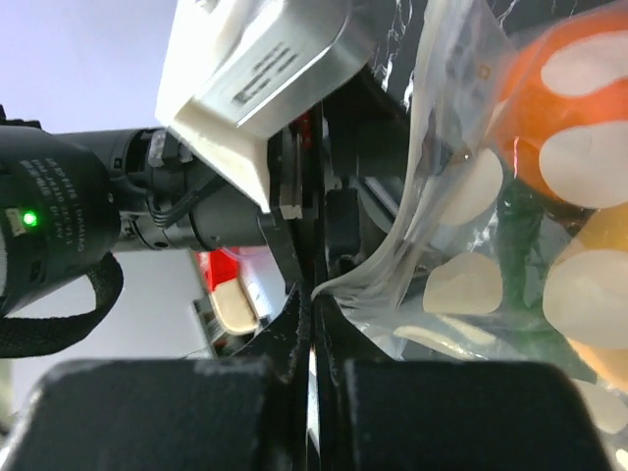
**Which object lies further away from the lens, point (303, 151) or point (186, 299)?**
point (186, 299)

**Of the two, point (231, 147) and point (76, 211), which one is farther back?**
point (76, 211)

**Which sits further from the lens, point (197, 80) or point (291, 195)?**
point (291, 195)

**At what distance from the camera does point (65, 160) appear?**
13.3 cm

